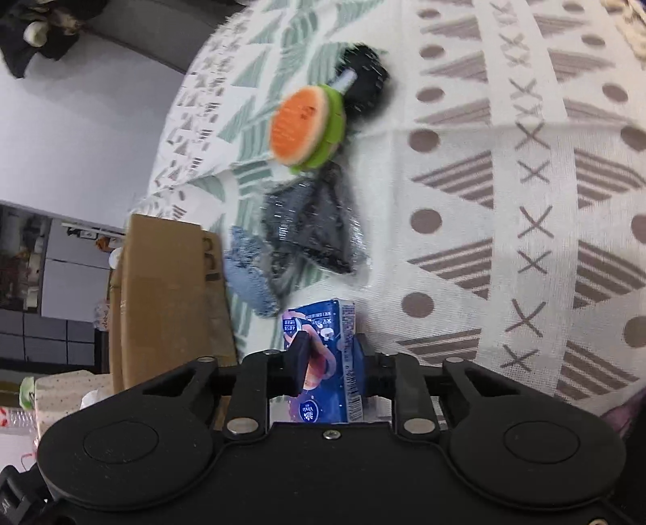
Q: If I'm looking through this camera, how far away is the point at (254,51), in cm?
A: About 32.7 cm.
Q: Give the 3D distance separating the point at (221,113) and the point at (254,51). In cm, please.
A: It comes to 10.1 cm.
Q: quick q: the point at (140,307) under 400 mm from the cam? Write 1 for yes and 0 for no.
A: 1
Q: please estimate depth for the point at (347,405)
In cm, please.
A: 12.5 cm, roughly.
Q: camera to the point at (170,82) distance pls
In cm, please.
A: The camera is 121.6 cm from the point at (170,82).
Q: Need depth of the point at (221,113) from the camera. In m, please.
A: Its depth is about 0.349 m.
